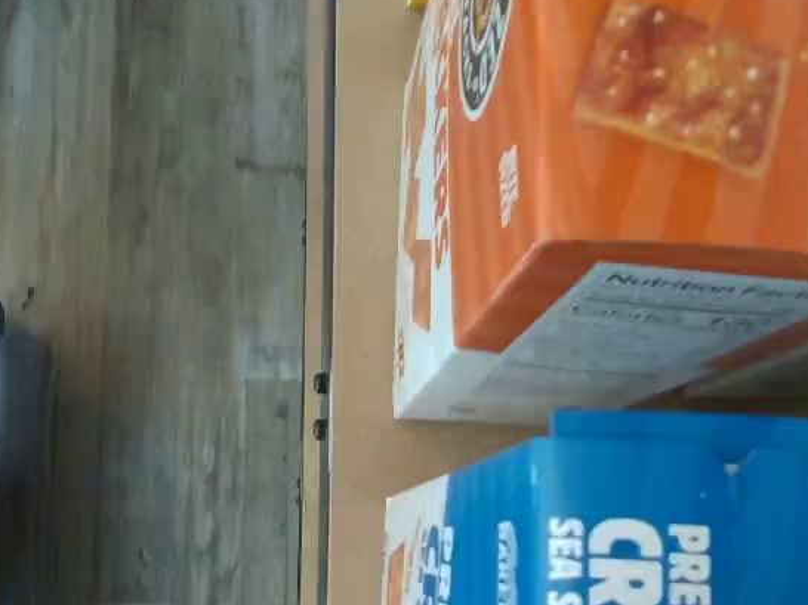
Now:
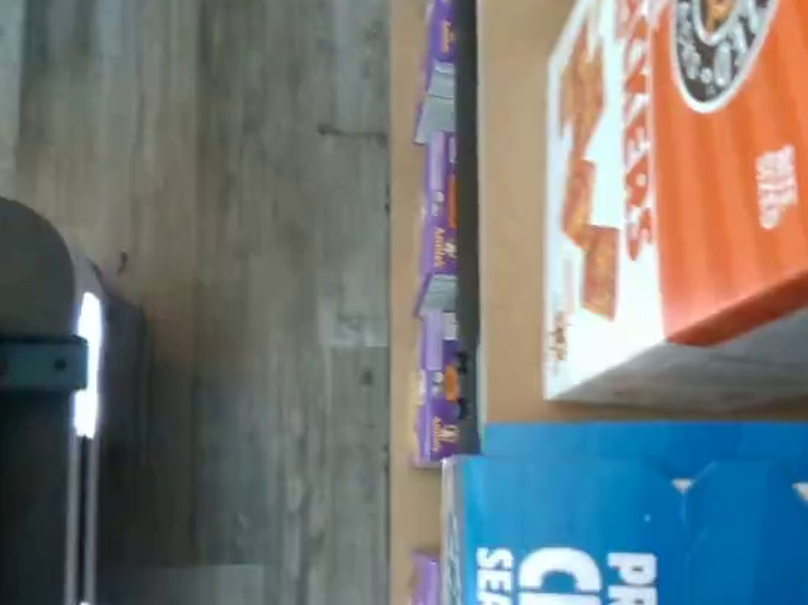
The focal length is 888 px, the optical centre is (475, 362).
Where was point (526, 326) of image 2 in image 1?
[377, 344]
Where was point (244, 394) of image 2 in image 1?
[153, 429]
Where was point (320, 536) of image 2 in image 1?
[229, 573]
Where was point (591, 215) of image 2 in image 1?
[417, 229]
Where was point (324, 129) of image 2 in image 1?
[242, 164]
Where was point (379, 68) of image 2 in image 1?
[298, 105]
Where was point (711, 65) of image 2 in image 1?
[478, 74]
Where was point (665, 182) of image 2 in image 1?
[454, 191]
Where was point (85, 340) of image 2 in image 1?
out of view
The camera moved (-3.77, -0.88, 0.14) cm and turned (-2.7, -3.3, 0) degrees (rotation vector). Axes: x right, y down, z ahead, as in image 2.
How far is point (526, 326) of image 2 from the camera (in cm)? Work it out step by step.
Match in image 1: (377, 344)
Lens distortion: small
Corrected for the turn = (377, 344) rotated by (2.7, 3.3, 0) degrees = (428, 302)
Parallax in x = 428 - 526 = -98 px
Pixels from centre = 428 - 475 = -47 px
Depth = (focal length * move right - pixels from centre * move ahead) / parallax = (888 * (-3.77) - (-47) * 0.14) / (-98) = (-3347.76 - (-6.58)) / (-98) = -3341.18 / (-98) = 34.1 cm
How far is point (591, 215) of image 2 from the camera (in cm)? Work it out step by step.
Match in image 1: (417, 229)
Lens distortion: small
Corrected for the turn = (417, 229) rotated by (2.7, 3.3, 0) degrees = (468, 186)
Parallax in x = 468 - 591 = -123 px
Pixels from centre = 468 - 475 = -7 px
Depth = (focal length * move right - pixels from centre * move ahead) / parallax = (888 * (-3.77) - (-7) * 0.14) / (-123) = (-3347.76 - (-0.98)) / (-123) = -3346.78 / (-123) = 27.2 cm
